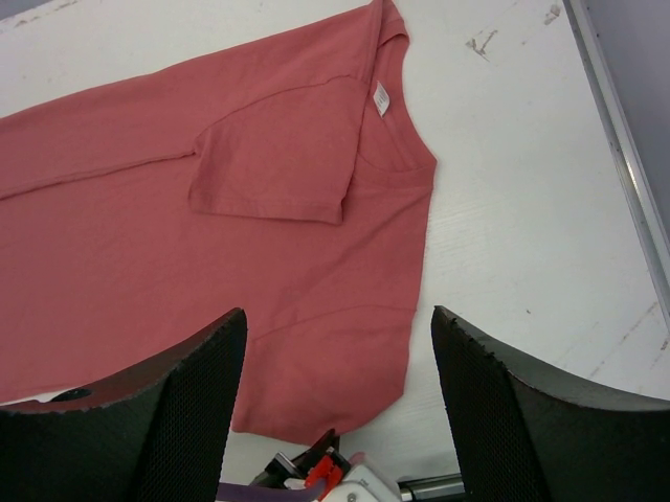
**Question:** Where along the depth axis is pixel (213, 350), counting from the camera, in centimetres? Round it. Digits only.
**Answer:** 11

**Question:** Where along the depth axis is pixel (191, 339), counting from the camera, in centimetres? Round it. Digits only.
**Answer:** 11

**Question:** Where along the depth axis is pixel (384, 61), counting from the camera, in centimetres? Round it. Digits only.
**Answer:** 47

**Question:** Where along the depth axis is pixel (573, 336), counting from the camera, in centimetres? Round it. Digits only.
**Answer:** 41

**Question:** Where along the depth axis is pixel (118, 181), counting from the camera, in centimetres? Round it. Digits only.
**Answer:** 52

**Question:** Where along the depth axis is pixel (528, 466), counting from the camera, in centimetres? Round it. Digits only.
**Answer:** 7

